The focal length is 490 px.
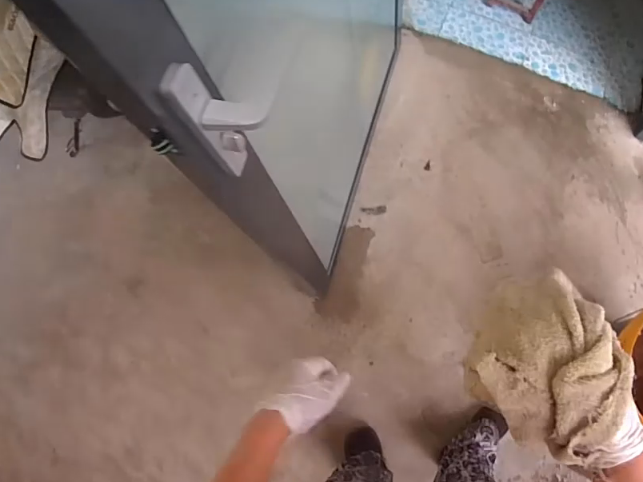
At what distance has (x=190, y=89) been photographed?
1.156ft

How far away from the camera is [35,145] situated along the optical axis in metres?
1.301

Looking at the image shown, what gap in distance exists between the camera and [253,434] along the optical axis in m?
0.430

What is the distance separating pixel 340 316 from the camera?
4.357 feet

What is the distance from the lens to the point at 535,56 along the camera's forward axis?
1.499 metres

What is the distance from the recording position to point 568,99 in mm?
1452

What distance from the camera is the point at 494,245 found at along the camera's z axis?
1.339 meters

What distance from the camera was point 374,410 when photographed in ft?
4.097

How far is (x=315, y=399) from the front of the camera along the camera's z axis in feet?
1.547
